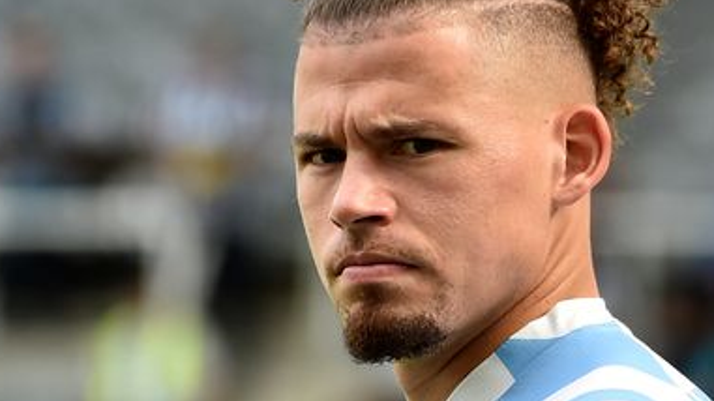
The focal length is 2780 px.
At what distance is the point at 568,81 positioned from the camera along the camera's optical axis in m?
2.67

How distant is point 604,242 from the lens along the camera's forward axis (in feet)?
38.7

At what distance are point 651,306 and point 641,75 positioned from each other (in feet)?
29.1

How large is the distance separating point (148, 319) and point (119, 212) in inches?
56.9

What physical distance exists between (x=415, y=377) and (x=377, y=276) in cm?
18

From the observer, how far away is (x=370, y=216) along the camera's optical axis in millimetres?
2581

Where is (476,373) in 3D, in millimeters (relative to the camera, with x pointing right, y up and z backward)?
(114, -166, -2654)

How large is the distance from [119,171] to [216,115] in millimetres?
1328

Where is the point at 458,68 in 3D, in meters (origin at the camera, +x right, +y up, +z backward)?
(0.09, 0.12, -2.57)

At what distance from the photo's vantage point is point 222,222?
12.9 meters

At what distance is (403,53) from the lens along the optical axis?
258 cm

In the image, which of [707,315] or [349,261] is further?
[707,315]

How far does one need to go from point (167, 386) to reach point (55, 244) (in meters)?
1.99

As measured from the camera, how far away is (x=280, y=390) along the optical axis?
42.5ft

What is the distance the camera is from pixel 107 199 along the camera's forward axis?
13520mm

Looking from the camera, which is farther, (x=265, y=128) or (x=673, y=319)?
(x=265, y=128)

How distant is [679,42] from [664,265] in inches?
105

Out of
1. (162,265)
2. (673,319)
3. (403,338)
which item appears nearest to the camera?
(403,338)

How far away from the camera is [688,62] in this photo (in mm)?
15387

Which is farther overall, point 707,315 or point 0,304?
point 0,304

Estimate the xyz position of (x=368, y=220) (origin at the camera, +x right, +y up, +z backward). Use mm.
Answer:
(10, -18, -2589)

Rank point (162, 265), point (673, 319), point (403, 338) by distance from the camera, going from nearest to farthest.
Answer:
point (403, 338) < point (673, 319) < point (162, 265)

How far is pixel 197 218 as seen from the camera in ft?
42.3
